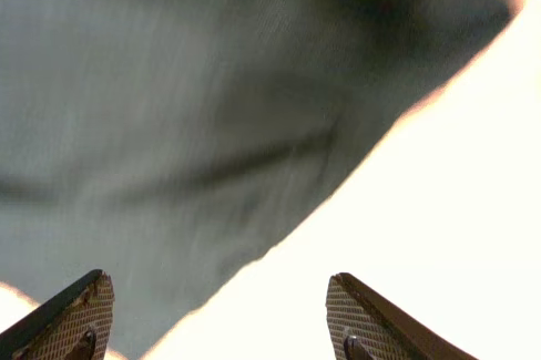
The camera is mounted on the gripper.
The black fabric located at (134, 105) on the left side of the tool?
Yes.
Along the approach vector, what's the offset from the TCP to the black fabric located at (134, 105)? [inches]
4 inches.
